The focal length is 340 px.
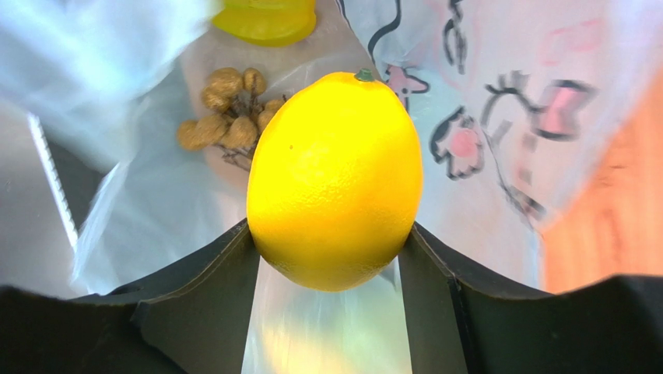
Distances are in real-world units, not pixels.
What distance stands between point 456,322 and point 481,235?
26.6 cm

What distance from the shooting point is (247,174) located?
0.320 m

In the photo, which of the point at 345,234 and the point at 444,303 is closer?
the point at 444,303

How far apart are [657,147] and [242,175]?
368mm

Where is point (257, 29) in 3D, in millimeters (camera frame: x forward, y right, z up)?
(272, -57, 126)

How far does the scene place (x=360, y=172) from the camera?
0.108 meters

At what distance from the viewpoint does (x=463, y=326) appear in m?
0.071

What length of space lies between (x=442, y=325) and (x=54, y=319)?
79 mm

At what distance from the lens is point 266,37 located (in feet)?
0.906

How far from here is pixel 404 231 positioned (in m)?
0.120

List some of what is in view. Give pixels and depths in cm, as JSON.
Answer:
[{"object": "yellow lemon", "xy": [335, 179], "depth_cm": 10.8}, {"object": "yellow-green starfruit", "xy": [264, 19], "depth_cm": 26.5}]

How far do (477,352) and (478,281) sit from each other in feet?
0.057

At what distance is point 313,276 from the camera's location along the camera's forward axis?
0.410 feet

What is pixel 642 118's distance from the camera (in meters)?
0.283

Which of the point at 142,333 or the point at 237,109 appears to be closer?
the point at 142,333

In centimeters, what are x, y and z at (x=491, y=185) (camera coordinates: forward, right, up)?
(30.4, 14.9, -0.1)

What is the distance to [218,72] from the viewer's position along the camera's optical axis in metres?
0.282

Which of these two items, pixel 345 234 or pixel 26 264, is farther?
pixel 26 264
